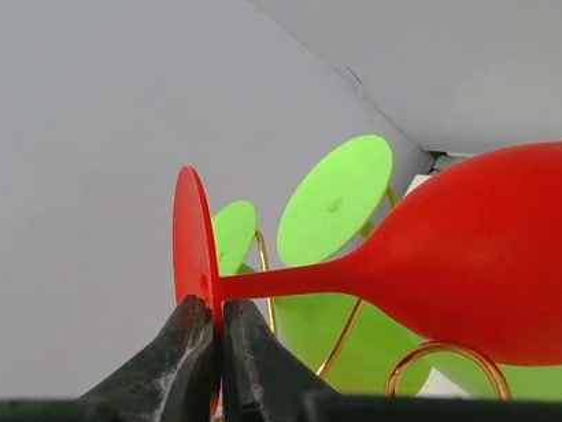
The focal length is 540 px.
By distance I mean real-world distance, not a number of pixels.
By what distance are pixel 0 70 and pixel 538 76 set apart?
1.683ft

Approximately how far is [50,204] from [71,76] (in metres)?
0.142

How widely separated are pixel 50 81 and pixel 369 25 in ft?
1.108

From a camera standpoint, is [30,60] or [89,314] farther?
[89,314]

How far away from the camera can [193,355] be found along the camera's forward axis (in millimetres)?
91

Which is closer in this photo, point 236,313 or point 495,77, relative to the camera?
point 236,313

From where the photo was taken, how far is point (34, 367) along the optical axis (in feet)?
1.950

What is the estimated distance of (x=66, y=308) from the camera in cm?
60.1

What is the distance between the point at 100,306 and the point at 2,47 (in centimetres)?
30.3

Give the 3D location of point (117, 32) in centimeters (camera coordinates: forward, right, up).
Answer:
(57.7, -17.8, 19.4)

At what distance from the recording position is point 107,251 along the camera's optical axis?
0.613 m

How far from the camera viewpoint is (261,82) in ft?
2.194

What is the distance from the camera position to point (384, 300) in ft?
0.484

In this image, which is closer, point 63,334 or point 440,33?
point 440,33

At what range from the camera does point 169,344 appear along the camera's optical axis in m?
0.097

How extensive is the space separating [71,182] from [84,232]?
5.8 centimetres

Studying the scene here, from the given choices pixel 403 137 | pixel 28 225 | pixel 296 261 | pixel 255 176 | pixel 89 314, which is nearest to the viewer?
pixel 296 261

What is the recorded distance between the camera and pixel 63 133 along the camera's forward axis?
568mm

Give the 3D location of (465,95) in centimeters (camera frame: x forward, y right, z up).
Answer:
(60.5, 19.7, 12.4)

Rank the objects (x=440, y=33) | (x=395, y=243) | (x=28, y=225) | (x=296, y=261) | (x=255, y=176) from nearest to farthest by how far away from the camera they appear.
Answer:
(x=395, y=243) → (x=296, y=261) → (x=440, y=33) → (x=28, y=225) → (x=255, y=176)

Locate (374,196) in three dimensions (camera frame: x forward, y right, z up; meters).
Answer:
(0.239, 0.040, 0.006)

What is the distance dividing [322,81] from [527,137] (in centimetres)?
24.9

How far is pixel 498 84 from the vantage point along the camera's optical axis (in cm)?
55.2
